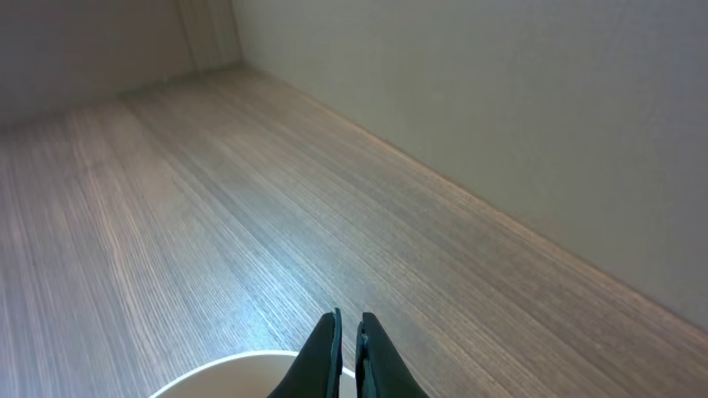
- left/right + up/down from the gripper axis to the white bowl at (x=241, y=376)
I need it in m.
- Go 0.06 metres left and 0.10 metres down.
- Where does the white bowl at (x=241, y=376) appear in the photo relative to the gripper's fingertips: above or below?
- The white bowl at (x=241, y=376) appears below the gripper's fingertips in the photo.
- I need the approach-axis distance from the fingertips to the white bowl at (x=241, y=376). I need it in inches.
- Looks like 3 inches.
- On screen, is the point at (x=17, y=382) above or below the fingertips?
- The point at (x=17, y=382) appears below the fingertips in the image.
